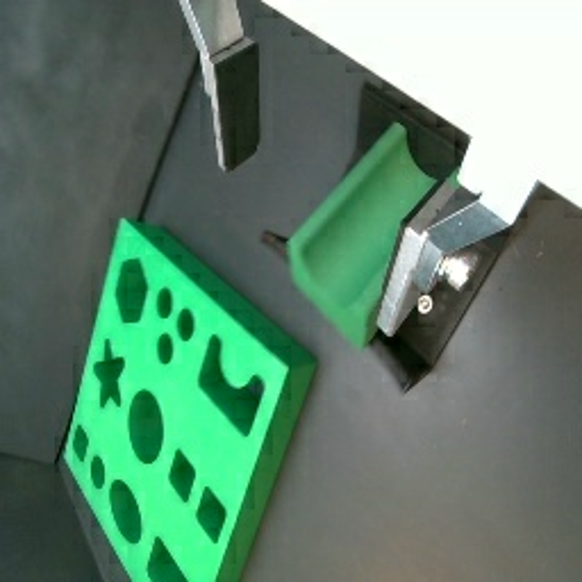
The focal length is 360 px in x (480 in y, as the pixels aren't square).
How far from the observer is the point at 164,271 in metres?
0.331

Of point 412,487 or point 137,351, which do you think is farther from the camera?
point 137,351

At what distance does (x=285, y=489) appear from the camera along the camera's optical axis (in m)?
0.314

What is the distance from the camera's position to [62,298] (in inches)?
17.20

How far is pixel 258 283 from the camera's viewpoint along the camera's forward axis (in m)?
0.336

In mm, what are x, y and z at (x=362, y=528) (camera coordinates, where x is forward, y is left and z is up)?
(277, -61, -138)

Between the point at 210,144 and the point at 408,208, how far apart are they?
226mm

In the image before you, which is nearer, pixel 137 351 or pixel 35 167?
pixel 137 351

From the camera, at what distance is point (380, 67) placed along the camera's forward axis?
0.260ft

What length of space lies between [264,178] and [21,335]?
0.350 meters

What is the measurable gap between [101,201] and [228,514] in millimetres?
298

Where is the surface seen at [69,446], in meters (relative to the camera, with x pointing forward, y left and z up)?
(0.409, 0.249, -0.134)

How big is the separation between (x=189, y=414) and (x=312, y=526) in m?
0.127

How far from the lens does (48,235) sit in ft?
1.345

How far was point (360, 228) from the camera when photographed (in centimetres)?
22.5

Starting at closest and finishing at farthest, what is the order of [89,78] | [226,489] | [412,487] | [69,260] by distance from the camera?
[412,487]
[226,489]
[89,78]
[69,260]

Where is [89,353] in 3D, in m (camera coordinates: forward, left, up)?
(0.392, 0.215, -0.050)

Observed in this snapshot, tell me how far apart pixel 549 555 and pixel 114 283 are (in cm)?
39.4

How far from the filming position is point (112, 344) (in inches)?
14.57

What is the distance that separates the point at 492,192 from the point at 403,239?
2.6cm

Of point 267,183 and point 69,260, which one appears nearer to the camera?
point 267,183

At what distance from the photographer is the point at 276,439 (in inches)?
11.32

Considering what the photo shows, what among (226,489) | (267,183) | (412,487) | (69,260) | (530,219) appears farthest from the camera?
(69,260)
